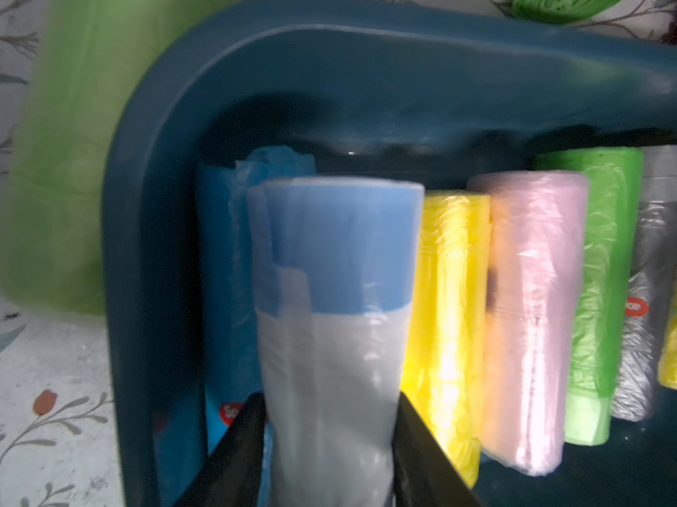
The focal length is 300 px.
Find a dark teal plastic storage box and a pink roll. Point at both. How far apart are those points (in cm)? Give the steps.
Dark teal plastic storage box: pixel (412, 93), depth ≈ 11.0 cm
Pink roll: pixel (538, 201), depth ≈ 12.5 cm
Difference across the image ≈ 6.7 cm
Depth difference = 12.5 − 11.0 = 1.5 cm
Straight-line distance = √(difference across the image² + depth difference²) = √(6.7² + 1.5²) = 6.9 cm
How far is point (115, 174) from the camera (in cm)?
6.2
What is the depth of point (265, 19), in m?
0.065
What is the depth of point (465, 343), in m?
0.129
